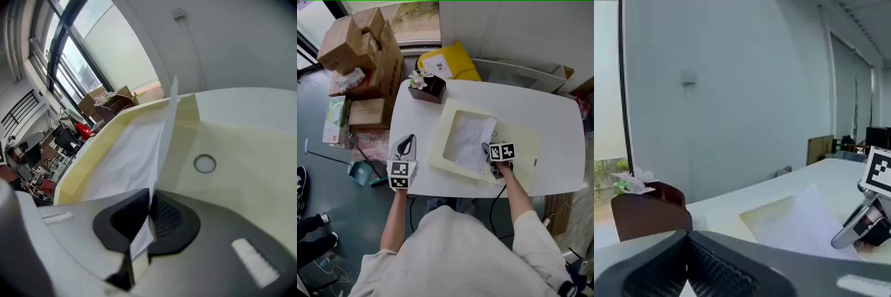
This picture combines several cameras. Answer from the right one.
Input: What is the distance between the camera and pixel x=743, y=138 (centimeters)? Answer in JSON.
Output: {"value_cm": 128.0}
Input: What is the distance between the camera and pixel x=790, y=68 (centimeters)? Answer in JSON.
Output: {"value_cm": 154.6}
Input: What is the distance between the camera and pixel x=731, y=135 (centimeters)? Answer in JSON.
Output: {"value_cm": 121.0}
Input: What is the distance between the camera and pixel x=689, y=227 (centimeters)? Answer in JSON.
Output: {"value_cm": 31.6}
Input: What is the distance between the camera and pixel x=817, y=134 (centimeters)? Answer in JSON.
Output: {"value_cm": 199.7}
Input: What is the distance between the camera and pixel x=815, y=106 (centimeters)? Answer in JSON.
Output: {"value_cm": 189.6}
